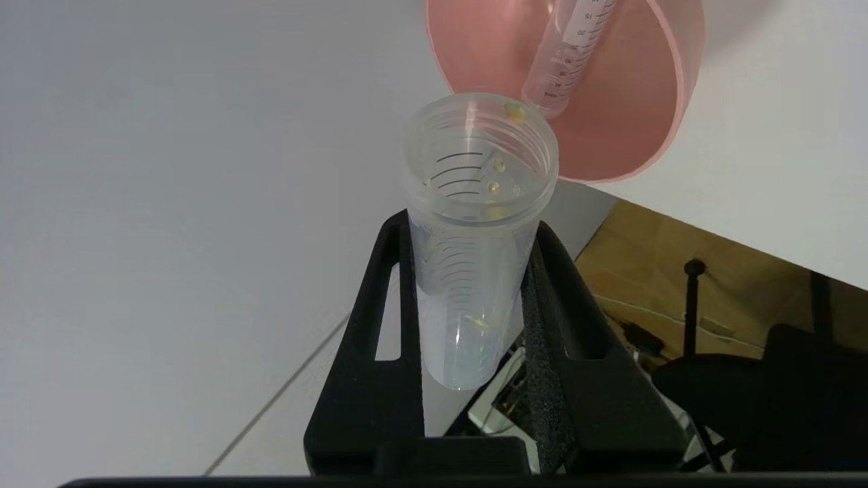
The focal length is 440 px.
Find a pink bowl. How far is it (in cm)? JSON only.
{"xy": [616, 126], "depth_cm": 26.1}
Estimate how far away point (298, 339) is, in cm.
37.3
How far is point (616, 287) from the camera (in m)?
2.181
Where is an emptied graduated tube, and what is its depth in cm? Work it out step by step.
Pixel: (574, 29)
Endpoints: (542, 40), (588, 62)
Span in pixels = √((588 - 542)² + (62 - 40)²) = 51 px
Actual span ≈ 2.9 cm
Depth = focal length · actual span / span in pixels = 440 · 2.9 / 51 = 25.0 cm
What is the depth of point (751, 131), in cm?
25.4
